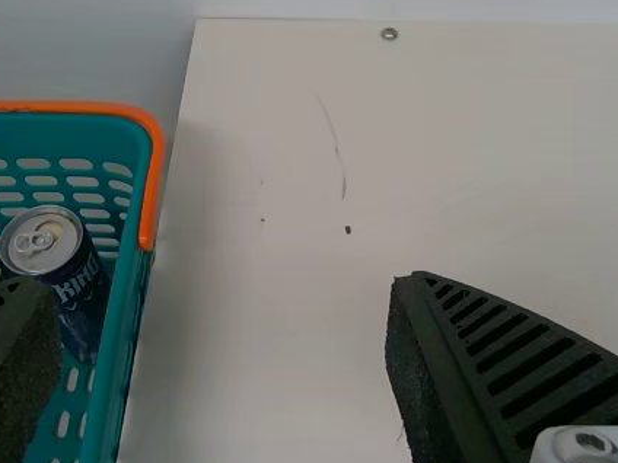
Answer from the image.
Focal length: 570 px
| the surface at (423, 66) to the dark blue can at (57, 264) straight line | 32.6 cm. |
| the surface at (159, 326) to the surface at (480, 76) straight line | 32.3 cm. |
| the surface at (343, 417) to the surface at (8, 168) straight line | 30.9 cm. |
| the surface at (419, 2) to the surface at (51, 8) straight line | 32.3 cm. |
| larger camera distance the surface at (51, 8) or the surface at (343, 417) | The surface at (51, 8). |
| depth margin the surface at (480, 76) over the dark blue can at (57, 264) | 12.7 cm. |
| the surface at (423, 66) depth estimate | 47.9 cm. |
